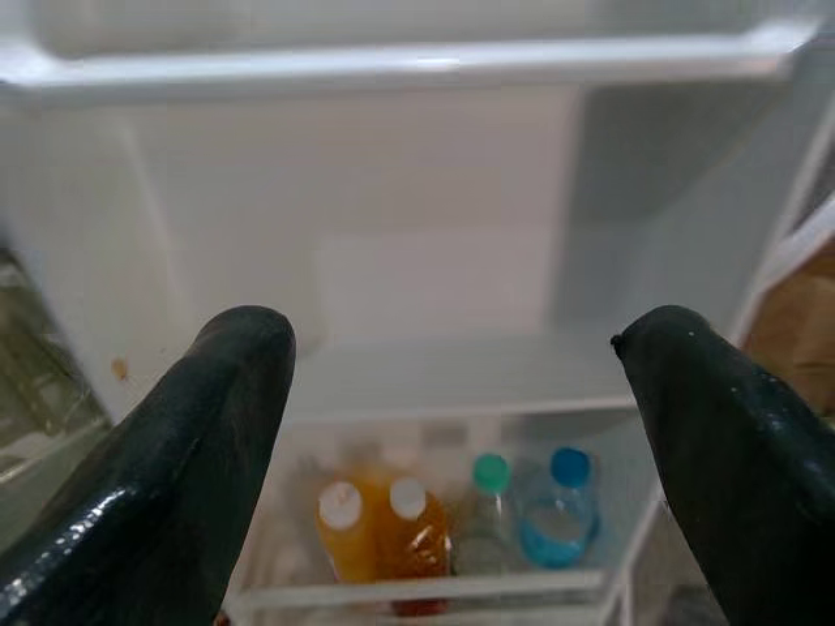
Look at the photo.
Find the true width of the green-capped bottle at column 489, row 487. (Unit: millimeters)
It measures about 44 millimeters.

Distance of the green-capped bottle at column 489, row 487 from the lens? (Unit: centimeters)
It's roughly 42.9 centimeters from the lens.

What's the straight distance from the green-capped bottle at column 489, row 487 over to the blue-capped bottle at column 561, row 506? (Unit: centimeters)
Roughly 6.0 centimeters.

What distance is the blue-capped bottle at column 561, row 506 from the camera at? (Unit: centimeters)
About 42.4 centimeters from the camera.

